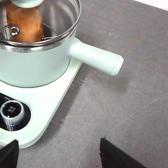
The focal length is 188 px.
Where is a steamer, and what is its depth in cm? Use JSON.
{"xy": [31, 58], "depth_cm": 26.1}
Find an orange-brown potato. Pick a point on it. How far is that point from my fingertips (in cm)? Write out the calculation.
Where the fingertips would meet: pixel (60, 145), depth ≈ 12.3 cm
Orange-brown potato: pixel (24, 21), depth ≈ 27.3 cm
Ahead = object depth − fingertip depth = 27.3 − 12.3 = 15.0 cm
Right of the fingertips ≈ -5.1 cm
Down from the fingertips ≈ -14.2 cm
Distance = √(ahead² + right² + down²) = √(15.0² + (-5.1)² + (-14.2)²) = 21.3 cm
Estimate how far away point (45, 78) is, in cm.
31.0
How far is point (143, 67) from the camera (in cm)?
44.4
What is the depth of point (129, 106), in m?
0.382
